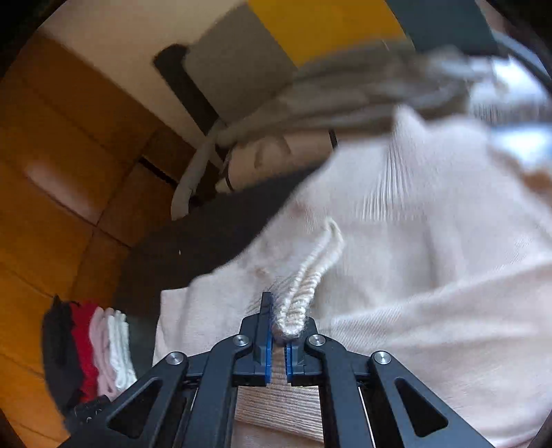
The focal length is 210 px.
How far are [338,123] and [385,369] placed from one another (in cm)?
46.5

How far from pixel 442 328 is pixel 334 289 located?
8.9 cm

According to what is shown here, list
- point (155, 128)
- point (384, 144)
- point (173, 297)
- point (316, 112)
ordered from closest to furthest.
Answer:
point (384, 144) → point (173, 297) → point (316, 112) → point (155, 128)

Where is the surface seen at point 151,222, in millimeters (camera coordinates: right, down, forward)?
(-586, -95, 894)

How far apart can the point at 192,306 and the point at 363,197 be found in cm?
22.1

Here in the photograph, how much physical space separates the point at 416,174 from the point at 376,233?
7.0cm

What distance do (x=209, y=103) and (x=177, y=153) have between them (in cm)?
45.0

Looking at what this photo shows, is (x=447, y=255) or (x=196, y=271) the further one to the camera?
(x=196, y=271)

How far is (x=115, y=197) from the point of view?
0.750 m

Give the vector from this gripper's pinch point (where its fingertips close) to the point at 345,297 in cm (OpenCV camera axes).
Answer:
(5.2, 0.6, 2.1)

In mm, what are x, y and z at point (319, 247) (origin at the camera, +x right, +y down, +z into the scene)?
(37, 5, 169)

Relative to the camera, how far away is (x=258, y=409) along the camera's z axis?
0.132 meters

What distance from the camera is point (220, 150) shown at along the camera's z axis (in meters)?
0.709

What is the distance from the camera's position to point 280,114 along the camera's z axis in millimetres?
491

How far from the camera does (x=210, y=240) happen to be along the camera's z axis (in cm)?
33.0

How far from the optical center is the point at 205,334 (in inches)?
7.89

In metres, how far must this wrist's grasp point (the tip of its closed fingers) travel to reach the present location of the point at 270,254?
0.083

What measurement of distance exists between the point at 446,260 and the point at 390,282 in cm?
4.8

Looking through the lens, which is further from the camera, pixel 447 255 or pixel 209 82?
pixel 209 82

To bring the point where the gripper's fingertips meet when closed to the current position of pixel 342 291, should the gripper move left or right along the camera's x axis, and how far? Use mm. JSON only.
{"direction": "right", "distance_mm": 51}

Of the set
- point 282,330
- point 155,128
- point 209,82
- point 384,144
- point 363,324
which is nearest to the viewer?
point 282,330

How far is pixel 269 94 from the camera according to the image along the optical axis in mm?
602

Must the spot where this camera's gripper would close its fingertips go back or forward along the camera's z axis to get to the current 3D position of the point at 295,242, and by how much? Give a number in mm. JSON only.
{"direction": "forward", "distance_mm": 67}

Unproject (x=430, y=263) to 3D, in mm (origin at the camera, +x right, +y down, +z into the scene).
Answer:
(113, 15, 124)

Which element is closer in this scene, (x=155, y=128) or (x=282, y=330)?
(x=282, y=330)

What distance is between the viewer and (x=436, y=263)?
0.120 metres

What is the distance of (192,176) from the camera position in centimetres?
63.1
